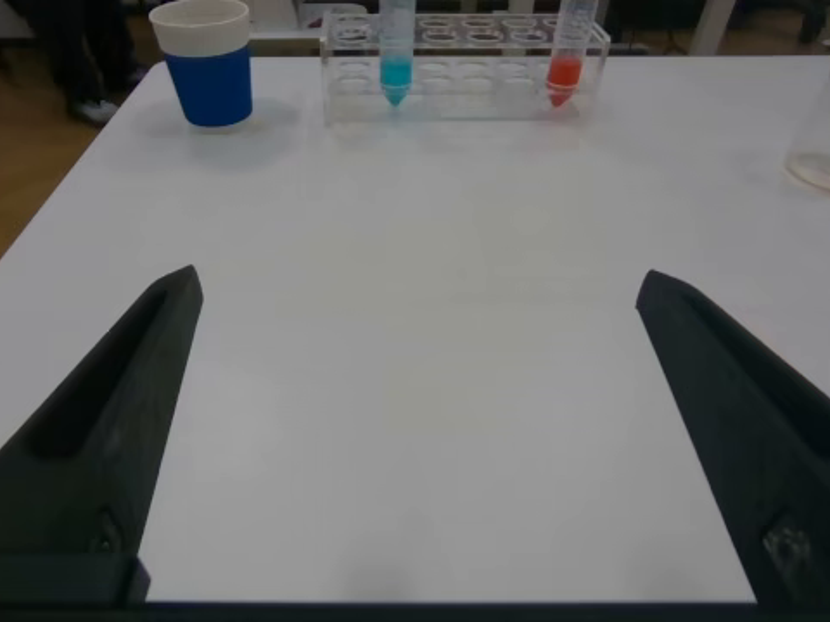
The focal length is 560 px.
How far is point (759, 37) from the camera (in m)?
2.81
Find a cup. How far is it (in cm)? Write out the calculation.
Pixel: (203, 26)
Endpoints: (166, 64), (249, 62)
Apparent span = √((249 − 166)² + (64 − 62)²) = 83 px
Physical span ≈ 6.5 cm
Distance = focal length × physical span ÷ apparent span = 560 × 6.5 ÷ 83 = 43.9 cm
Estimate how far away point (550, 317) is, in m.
0.32
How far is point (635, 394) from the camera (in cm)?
27.9
